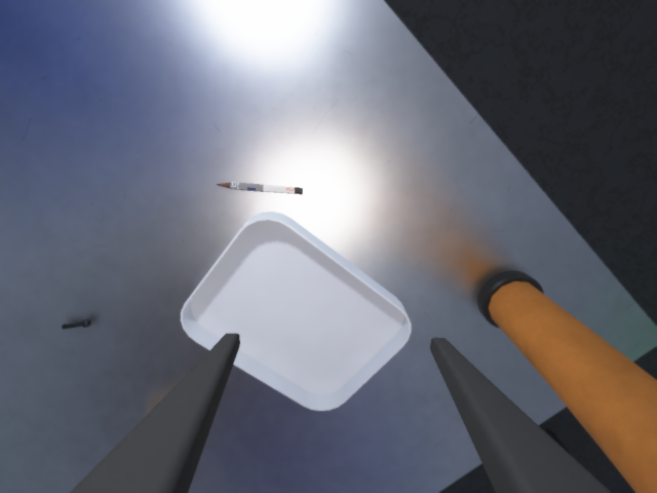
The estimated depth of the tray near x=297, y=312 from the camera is 48.9 cm.
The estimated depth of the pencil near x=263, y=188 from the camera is 41.8 cm.
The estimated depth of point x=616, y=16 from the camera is 91.5 cm.
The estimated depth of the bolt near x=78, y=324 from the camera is 48.1 cm.
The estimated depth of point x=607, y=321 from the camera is 51.1 cm.
